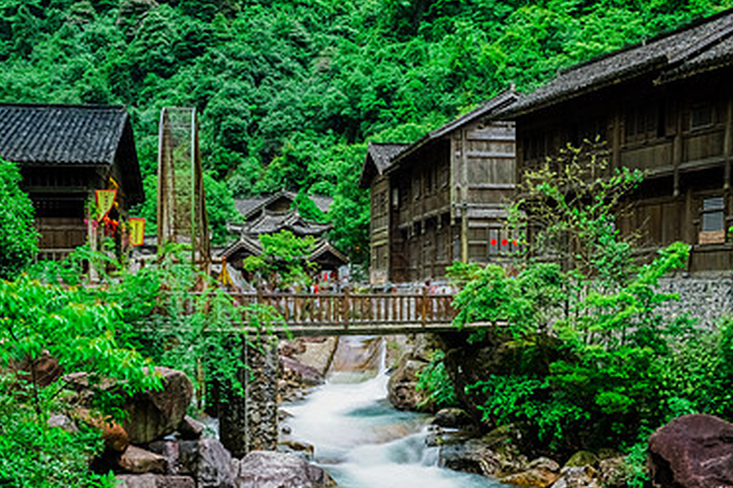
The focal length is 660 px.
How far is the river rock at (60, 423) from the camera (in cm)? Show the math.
Opposite edges: (47, 420), (78, 430)
True span ≈ 37.7 cm
Span in pixels = √((78 - 47)² + (430 - 420)²) = 33 px
Distance from the camera = focal length × true span / span in pixels = 660 × 37.7 / 33 = 754.0 cm
